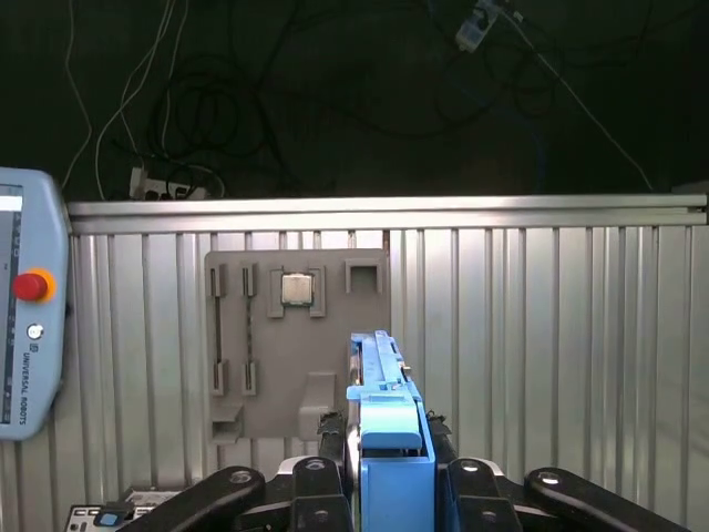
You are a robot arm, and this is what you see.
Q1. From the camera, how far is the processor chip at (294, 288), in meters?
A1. 0.483 m

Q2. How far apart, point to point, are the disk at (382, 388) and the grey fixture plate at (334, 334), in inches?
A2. 13.5 in

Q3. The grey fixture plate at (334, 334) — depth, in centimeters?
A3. 49.6 cm

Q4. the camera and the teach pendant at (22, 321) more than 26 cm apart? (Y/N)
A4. Y

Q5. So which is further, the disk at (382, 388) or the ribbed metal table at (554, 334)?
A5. the ribbed metal table

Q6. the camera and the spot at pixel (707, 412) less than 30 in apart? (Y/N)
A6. Y

